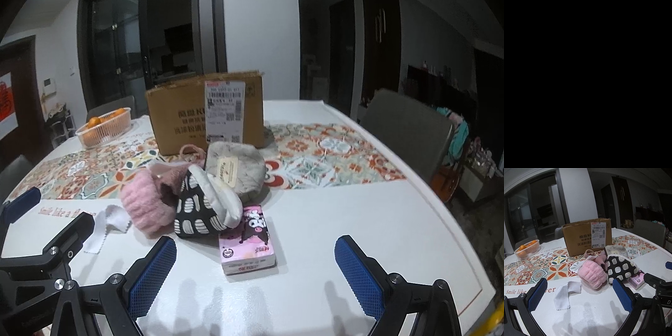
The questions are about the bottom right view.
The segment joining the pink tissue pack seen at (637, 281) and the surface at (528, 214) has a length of 200.7 centimetres.
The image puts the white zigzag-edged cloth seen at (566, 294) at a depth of 19.0 centimetres.
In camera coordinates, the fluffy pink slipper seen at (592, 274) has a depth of 19.0 centimetres.
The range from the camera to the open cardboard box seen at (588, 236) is 36.2 centimetres.
